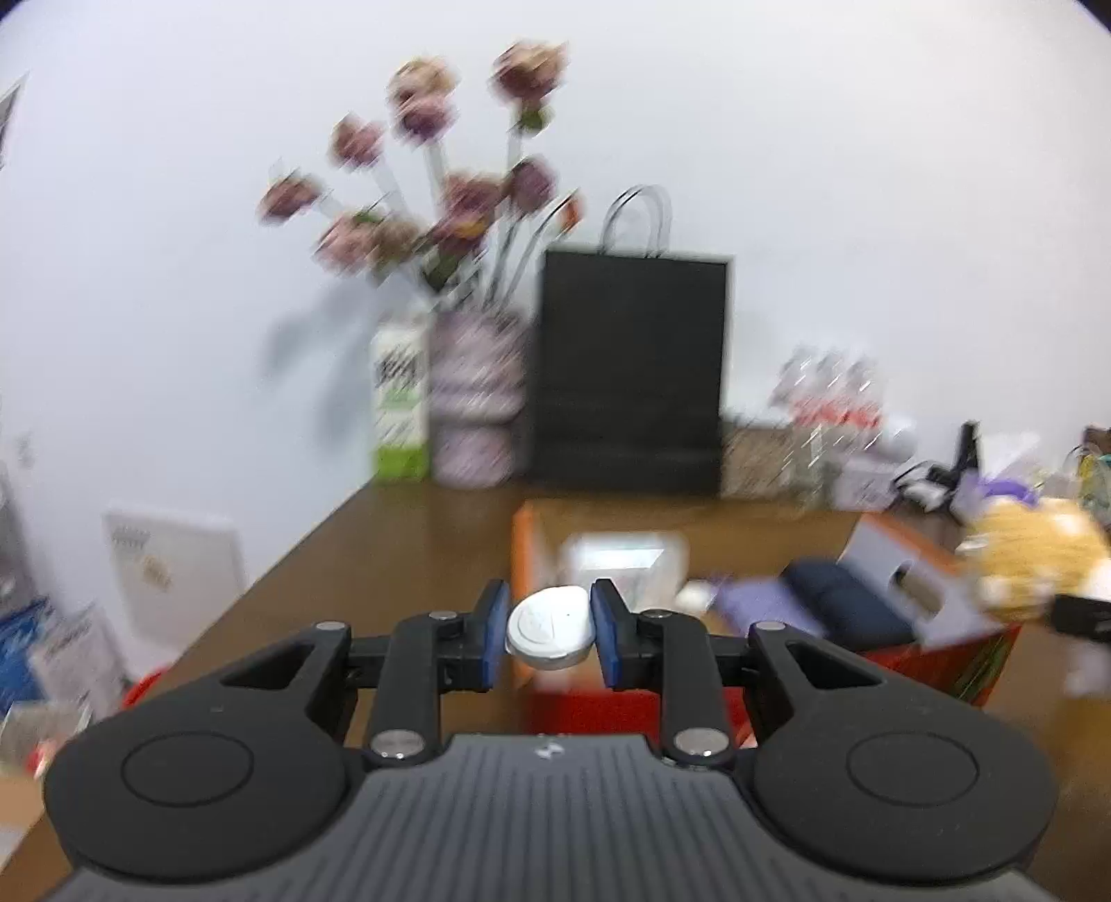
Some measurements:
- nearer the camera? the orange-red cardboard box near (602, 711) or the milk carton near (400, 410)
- The nearer one is the orange-red cardboard box.
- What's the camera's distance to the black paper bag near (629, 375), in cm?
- The depth is 67.1 centimeters.
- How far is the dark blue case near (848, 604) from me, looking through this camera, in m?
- 0.339 meters or so.
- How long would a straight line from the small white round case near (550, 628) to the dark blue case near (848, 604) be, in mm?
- Somewhere around 312 millimeters.
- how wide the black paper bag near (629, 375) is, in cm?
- Around 25.0 centimeters across.
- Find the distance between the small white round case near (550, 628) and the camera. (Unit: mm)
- Close to 133 millimeters.
